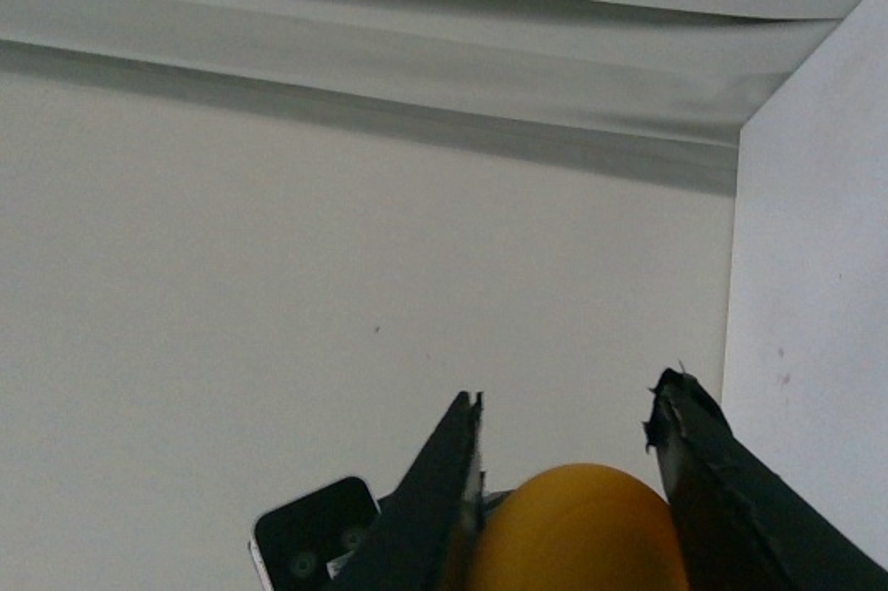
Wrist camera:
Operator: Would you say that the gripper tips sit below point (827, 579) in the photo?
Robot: Nope
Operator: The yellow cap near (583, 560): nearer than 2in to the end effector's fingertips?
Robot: Yep
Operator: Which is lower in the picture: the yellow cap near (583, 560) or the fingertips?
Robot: The yellow cap near (583, 560)
